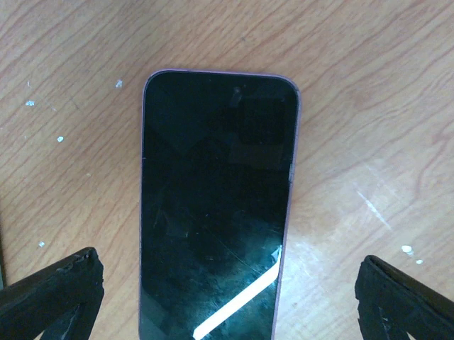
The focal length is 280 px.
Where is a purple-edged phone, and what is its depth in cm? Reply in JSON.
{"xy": [216, 205], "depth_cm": 13.2}
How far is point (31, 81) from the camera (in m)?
0.138
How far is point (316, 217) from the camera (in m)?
0.137
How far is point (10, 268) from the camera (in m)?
0.154
